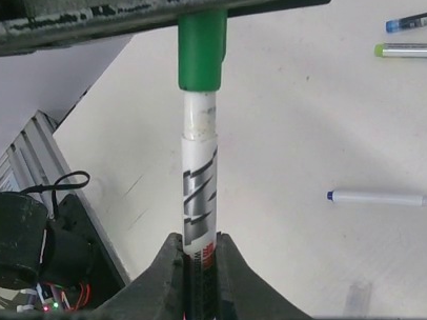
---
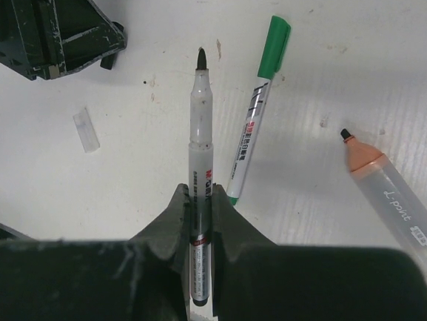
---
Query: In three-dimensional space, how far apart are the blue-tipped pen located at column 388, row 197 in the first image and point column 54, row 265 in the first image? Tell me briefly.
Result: Roughly 319 millimeters in a straight line.
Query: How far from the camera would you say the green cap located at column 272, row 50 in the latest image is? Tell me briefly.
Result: About 200 millimeters.
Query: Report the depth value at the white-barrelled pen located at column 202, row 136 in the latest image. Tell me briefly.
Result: It's 107 millimeters away.
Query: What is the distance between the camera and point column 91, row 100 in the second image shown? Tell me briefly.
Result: Roughly 286 millimeters from the viewpoint.
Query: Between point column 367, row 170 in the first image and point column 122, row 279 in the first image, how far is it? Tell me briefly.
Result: Straight line: 268 millimeters.
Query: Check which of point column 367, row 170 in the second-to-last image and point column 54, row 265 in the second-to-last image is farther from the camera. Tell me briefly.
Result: That's point column 54, row 265 in the second-to-last image.
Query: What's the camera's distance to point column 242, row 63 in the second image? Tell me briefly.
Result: 219 millimeters from the camera.
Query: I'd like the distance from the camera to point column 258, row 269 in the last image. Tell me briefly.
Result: Maybe 33 millimeters.
